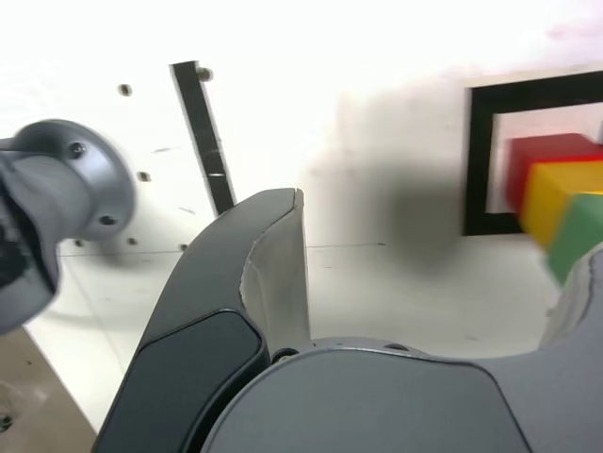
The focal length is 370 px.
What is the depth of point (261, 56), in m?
0.237
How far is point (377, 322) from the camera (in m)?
0.330
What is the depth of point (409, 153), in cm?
25.1
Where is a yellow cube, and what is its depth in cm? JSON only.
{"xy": [553, 183], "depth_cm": 18.2}
